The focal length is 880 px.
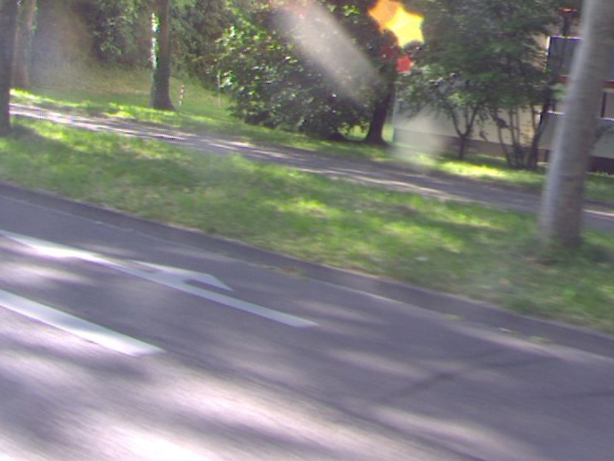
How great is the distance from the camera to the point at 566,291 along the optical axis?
7.97m

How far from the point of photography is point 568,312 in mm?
7447

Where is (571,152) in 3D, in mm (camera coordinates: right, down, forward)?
(2780, -786, 9005)

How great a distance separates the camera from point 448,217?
11.9 metres

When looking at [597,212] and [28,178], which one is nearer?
[28,178]

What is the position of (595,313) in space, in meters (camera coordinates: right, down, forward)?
(2.46, 0.71, 7.32)

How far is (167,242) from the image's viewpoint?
10.7 meters

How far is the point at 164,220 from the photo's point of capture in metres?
11.1

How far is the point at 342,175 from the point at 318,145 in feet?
17.0

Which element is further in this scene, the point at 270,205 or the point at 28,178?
the point at 28,178

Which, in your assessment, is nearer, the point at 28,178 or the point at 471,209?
the point at 471,209

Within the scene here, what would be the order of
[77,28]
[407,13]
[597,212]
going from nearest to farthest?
[597,212] < [407,13] < [77,28]

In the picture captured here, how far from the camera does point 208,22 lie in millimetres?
53258

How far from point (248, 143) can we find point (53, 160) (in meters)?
8.08

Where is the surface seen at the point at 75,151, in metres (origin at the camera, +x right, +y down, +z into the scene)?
(-3.96, -1.41, 16.99)

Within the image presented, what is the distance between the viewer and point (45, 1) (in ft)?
147

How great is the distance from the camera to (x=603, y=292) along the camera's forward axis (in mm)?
8014

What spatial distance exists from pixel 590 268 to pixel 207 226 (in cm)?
438

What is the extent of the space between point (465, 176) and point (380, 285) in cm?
1047

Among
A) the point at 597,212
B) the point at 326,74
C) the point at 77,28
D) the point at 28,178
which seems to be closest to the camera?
the point at 28,178

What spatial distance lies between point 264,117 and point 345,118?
4886mm

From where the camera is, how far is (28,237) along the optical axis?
10.1 m

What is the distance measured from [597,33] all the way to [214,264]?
4.54 m
